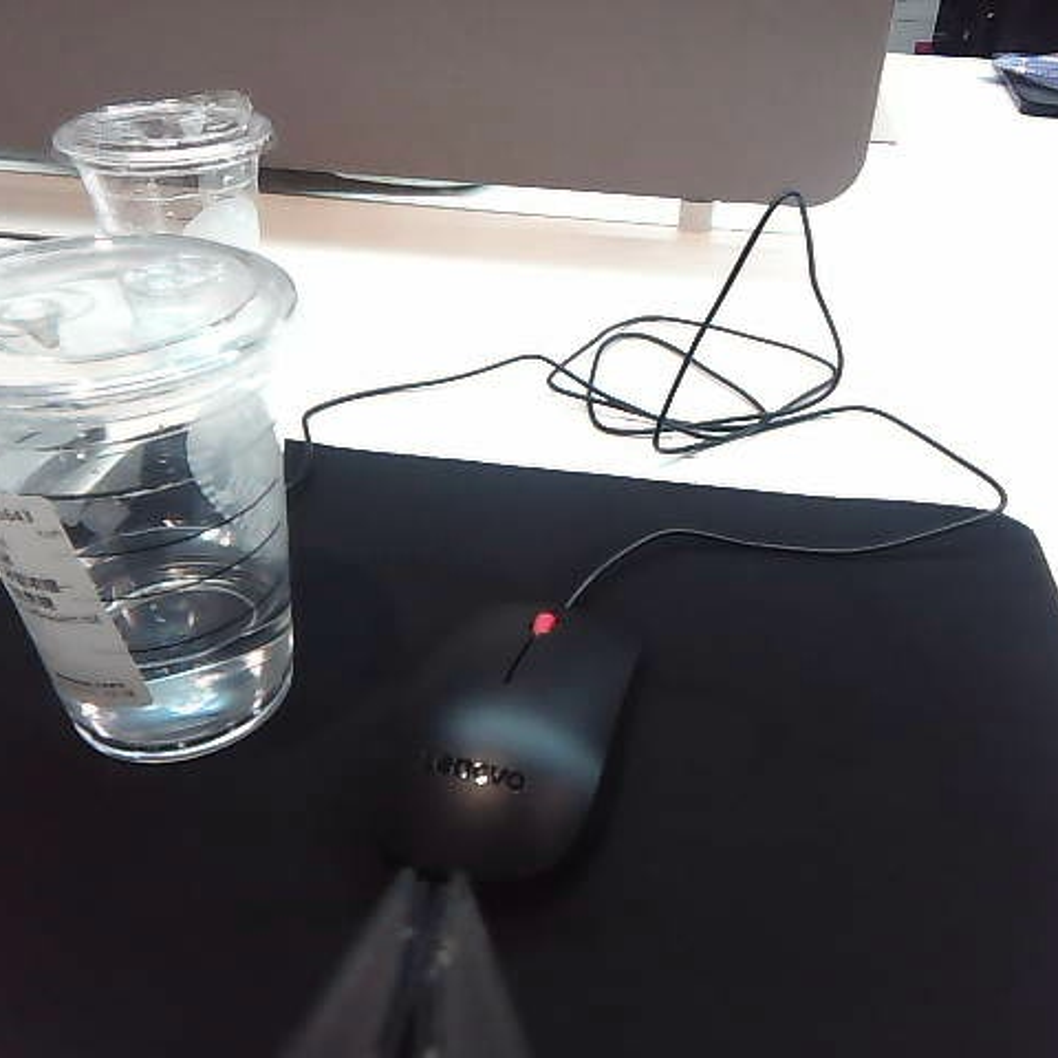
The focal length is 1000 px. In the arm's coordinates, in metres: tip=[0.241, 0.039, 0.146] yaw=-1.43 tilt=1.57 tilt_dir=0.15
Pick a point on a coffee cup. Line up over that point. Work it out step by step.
Coffee cup: at (124, 488)
Where the gripper would land: below the image
Offset right in the image: about -0.088 m
Offset up in the image: about 0.138 m
Image right, in the arm's axes = (cos(yaw), sin(yaw)) = (cos(-1.43), sin(-1.43)) = (0.140, -0.990)
Image up, in the arm's axes = (-sin(yaw), cos(yaw)) = (0.990, 0.140)
Move = offset right * image right + offset up * image up = -0.088 * (0.140, -0.990) + 0.138 * (0.990, 0.140) = (0.124, 0.106) m
New position = tip + move = (0.241, 0.039) + (0.124, 0.106) = (0.365, 0.145) m
Length of the move = sqrt(0.124^2 + 0.106^2) = 0.163 m
Lined up to begin with (within 0.02 m)? 0.163 >= 0.02, so no
